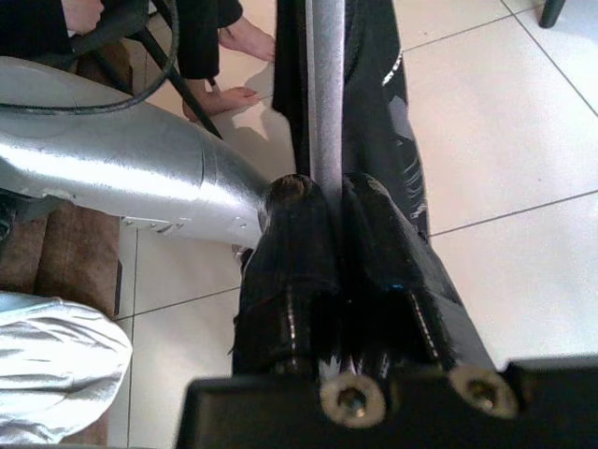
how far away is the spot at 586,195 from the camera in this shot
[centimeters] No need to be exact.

68 cm, roughly.

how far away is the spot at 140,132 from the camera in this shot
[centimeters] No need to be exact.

26 cm, roughly.

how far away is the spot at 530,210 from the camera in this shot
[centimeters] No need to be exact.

69 cm, roughly.

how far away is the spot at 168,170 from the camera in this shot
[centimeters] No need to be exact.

27 cm, roughly.

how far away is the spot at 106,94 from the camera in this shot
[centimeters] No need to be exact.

26 cm, roughly.

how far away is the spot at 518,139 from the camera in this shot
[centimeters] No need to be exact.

77 cm, roughly.

